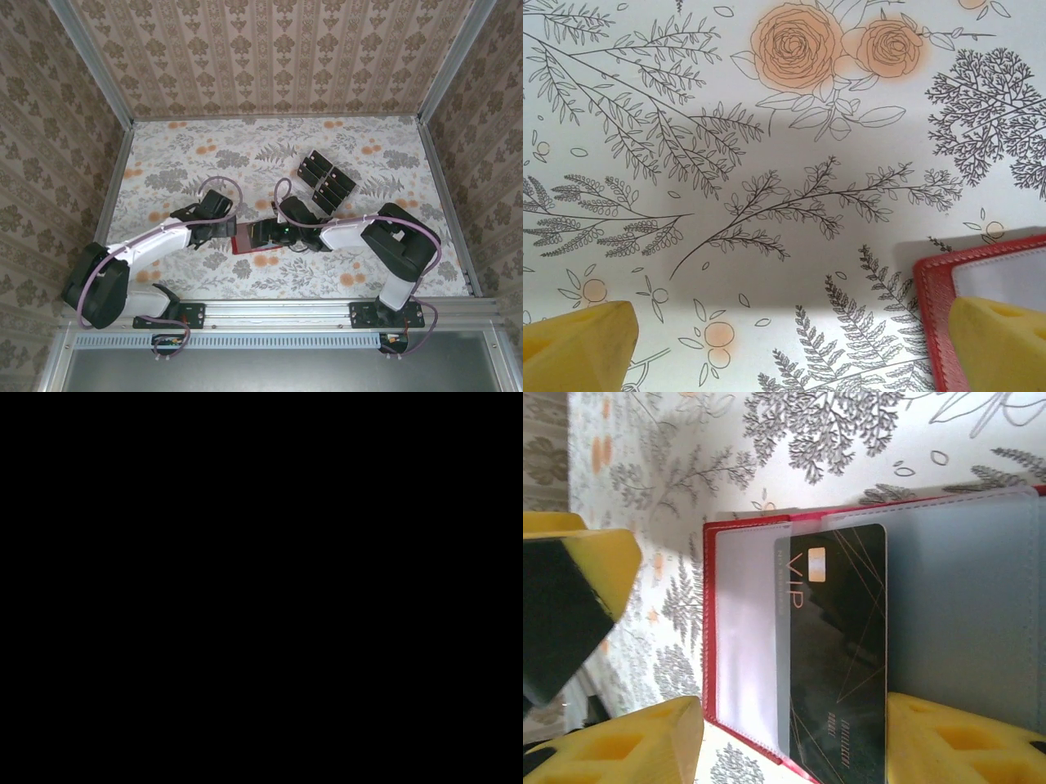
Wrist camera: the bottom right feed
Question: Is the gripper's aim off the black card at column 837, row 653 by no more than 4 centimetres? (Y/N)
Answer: Y.

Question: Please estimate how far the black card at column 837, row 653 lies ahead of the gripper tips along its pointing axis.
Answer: About 1.2 centimetres.

